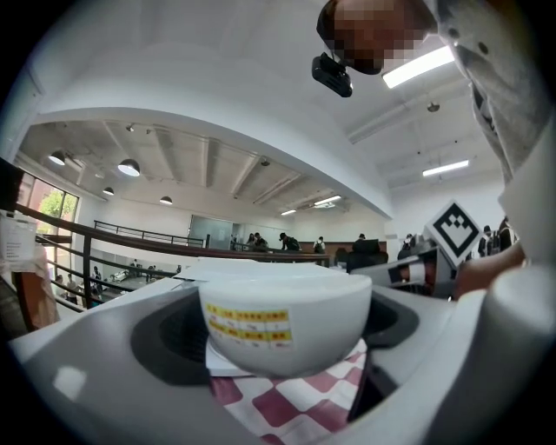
How far away does the spot at <312, 235> sit from the point where this was shot, in m?
5.78
Is the spot at <393, 236> more remote from the camera than the spot at <199, 130>?
Yes.
What is the distance between the camera and the spot at <259, 136>, in m?
1.29
Camera-to-spot at <323, 134> range, in m?
1.95
Any idea how far the spot at <312, 235> is from the spot at <259, 136>, in m?
5.04
